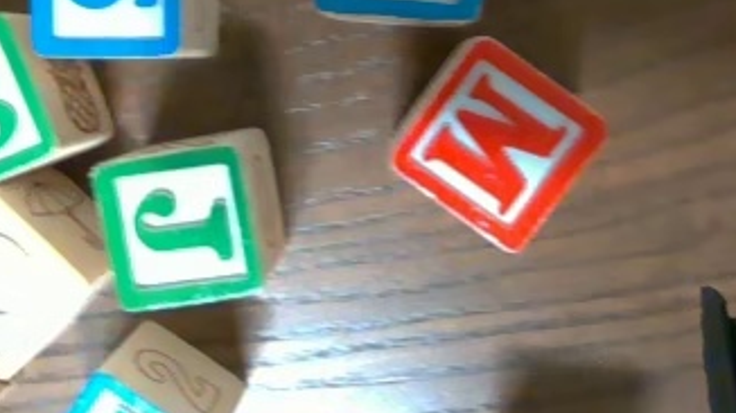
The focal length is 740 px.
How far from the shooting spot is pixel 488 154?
13.6cm

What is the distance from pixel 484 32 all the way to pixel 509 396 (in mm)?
84

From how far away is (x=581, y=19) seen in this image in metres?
0.159

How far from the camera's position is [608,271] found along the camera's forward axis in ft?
0.559

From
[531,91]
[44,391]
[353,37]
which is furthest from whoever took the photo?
[44,391]

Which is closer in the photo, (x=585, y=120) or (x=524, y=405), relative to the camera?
(x=585, y=120)

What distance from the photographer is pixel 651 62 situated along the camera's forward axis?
16.1cm

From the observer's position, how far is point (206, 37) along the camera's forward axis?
153 millimetres

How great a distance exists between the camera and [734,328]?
95 millimetres

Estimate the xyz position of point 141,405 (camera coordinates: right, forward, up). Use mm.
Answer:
(-46, 149, -40)

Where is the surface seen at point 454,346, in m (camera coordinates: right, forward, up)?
(0.020, 0.175, -0.032)

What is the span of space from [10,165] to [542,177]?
10.3 cm

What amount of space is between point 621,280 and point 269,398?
0.086 metres

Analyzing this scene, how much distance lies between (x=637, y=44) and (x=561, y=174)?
4.4cm

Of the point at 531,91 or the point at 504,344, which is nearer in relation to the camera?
the point at 531,91

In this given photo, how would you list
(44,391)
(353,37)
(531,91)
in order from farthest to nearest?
(44,391) > (353,37) > (531,91)

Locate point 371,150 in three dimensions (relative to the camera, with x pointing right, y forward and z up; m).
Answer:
(0.001, 0.167, 0.013)

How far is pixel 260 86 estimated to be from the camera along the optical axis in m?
0.165

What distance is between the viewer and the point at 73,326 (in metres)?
0.179

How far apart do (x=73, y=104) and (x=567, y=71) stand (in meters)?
0.107

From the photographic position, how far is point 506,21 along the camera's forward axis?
0.525 ft

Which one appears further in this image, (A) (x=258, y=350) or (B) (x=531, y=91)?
(A) (x=258, y=350)

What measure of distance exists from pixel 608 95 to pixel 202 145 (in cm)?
8.8
